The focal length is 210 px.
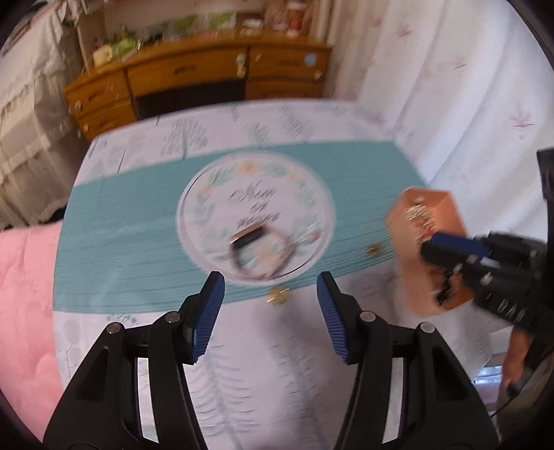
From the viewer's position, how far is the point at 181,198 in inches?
10.65

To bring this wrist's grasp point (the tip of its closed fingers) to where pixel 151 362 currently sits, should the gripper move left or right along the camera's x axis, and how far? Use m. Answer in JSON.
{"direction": "left", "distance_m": 0.040}

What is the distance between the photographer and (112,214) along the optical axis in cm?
24.8

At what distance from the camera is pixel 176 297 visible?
202 millimetres

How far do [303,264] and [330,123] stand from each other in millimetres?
306

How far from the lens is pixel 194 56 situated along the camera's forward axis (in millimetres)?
592

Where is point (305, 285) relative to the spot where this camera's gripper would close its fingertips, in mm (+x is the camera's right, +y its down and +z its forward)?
(36, 39, 92)

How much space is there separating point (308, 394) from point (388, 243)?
21.4 cm

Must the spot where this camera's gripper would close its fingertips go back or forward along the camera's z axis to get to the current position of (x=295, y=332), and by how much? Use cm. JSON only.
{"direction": "forward", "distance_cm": 6.4}

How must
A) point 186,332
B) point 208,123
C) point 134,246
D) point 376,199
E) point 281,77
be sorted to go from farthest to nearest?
point 281,77 > point 208,123 > point 376,199 > point 134,246 > point 186,332

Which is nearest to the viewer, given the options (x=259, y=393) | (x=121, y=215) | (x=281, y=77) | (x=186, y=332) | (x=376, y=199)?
(x=186, y=332)

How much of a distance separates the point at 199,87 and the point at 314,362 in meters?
0.928

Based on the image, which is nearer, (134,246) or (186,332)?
(186,332)

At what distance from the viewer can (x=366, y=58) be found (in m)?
0.504

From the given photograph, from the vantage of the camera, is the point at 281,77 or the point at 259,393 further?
the point at 281,77

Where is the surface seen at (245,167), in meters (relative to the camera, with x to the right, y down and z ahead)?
(-0.040, -0.075, 0.308)

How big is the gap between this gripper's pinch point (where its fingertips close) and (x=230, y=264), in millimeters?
110

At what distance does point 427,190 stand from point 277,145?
25.3cm

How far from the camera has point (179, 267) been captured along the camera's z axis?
0.726 ft

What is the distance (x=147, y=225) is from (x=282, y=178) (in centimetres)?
19.8

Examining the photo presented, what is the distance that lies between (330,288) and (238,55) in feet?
2.827

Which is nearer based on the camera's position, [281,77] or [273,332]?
[273,332]

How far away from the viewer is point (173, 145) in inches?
12.92

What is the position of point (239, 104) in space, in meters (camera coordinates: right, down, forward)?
(-0.070, -0.244, 0.409)

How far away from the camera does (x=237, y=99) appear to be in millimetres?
805

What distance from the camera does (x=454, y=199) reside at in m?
0.349

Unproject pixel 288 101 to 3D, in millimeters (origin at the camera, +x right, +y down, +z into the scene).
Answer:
(38, -263, 431)
